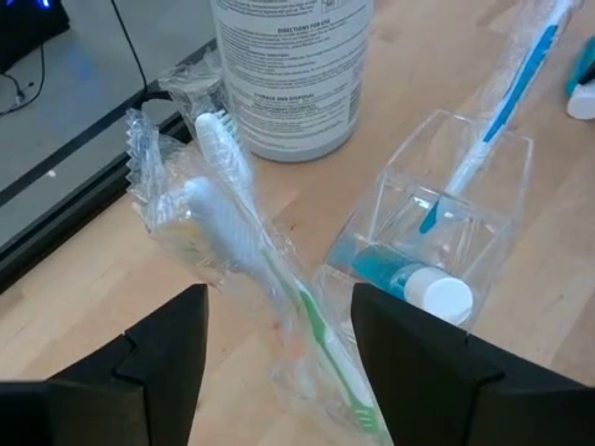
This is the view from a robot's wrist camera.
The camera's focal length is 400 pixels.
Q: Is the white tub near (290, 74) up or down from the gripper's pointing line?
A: Up
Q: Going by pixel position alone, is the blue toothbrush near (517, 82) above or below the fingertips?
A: Above
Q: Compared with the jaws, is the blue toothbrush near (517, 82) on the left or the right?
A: Right
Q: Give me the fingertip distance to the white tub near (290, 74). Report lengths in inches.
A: 7.4 in
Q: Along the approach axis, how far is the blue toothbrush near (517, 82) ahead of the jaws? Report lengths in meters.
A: 0.122 m
